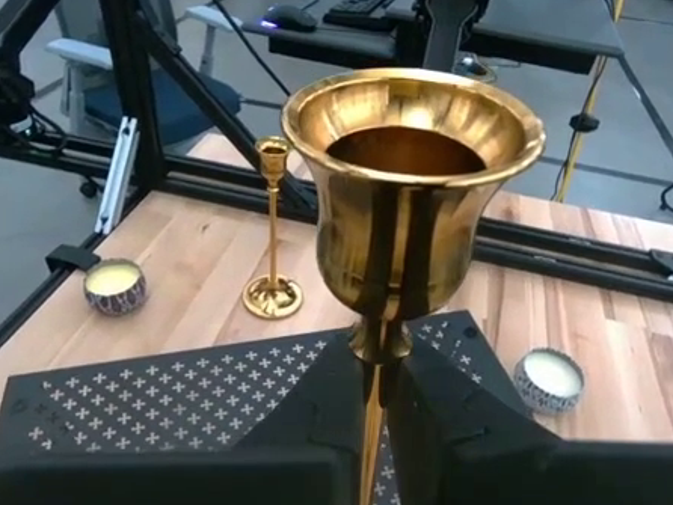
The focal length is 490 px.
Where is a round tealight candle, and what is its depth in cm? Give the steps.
Pixel: (112, 278)
Endpoints: (86, 281), (139, 278)
Span in pixels = sqrt((139 - 86)^2 + (281 - 278)^2) = 53 px
Actual span ≈ 5.4 cm
Depth = focal length * actual span / span in pixels = 490 * 5.4 / 53 = 49.9 cm
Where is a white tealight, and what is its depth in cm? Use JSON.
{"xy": [548, 368], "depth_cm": 47.0}
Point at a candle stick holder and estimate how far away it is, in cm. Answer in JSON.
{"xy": [270, 293], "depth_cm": 55.1}
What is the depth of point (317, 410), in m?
0.066
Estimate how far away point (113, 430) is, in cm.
28.4
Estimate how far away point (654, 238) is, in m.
0.690
